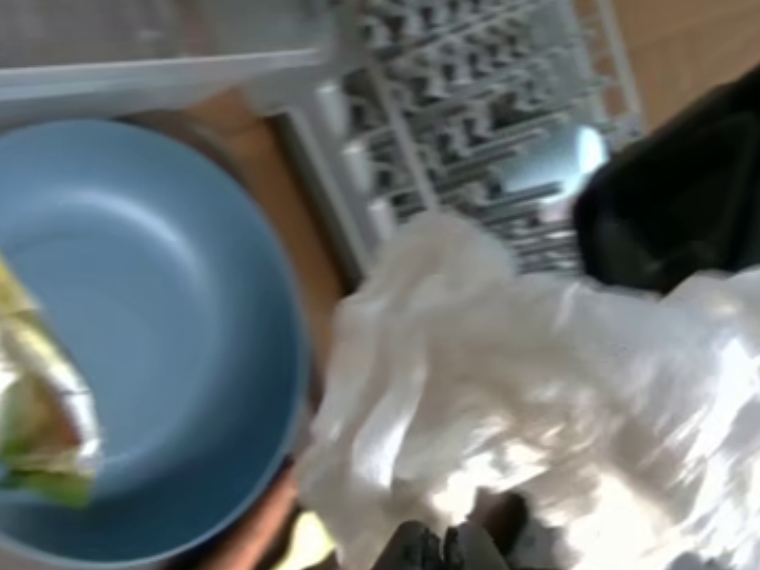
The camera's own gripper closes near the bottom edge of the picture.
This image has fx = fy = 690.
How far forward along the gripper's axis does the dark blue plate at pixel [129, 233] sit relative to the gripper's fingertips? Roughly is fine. 27 cm
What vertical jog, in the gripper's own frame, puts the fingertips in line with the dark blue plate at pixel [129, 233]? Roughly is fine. down 5 cm
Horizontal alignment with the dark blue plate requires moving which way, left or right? left
